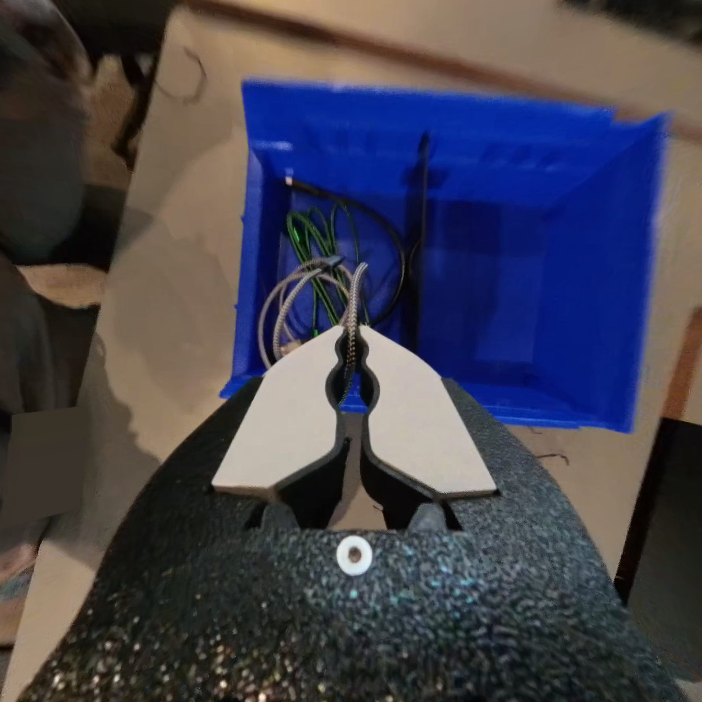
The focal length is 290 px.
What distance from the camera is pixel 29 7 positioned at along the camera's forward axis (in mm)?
146

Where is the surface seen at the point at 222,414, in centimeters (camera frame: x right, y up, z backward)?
(-3.5, -1.8, -8.1)

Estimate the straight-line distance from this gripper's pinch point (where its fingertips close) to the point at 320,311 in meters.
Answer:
0.160

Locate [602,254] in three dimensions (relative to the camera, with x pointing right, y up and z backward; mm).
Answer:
(194, 74, -227)

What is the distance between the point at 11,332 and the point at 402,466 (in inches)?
14.19

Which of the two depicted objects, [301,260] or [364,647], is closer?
[364,647]

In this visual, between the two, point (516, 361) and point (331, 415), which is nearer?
point (331, 415)

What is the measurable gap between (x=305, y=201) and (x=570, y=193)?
0.244m

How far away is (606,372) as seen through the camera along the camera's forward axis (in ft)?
0.708

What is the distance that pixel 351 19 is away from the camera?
0.926 feet

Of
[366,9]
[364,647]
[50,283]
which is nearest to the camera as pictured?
[364,647]

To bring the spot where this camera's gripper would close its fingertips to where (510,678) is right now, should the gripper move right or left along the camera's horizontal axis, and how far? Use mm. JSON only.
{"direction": "right", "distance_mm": 20}

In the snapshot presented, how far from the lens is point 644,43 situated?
278 mm

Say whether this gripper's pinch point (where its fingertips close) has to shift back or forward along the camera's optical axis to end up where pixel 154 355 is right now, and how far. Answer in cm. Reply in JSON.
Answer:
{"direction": "forward", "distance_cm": 15.8}

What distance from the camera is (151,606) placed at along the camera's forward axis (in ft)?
0.143

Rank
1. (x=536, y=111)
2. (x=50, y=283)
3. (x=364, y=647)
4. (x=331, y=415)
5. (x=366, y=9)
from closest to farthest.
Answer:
1. (x=364, y=647)
2. (x=331, y=415)
3. (x=536, y=111)
4. (x=366, y=9)
5. (x=50, y=283)

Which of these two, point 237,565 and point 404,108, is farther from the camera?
point 404,108

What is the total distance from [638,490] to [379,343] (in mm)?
368

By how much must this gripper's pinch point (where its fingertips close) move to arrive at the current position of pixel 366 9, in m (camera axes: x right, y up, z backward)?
(0.015, 0.317, -0.138)

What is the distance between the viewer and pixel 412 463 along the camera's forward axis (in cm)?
6.9

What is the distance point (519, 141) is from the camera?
0.713 ft

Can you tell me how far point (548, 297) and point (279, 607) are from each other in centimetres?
32.3

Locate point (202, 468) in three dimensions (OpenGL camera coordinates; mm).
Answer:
(-34, -27, -68)

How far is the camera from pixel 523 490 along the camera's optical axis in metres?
0.064

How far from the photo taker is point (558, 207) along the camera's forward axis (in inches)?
10.91

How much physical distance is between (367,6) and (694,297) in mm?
428

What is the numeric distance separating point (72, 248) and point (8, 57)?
0.219 metres
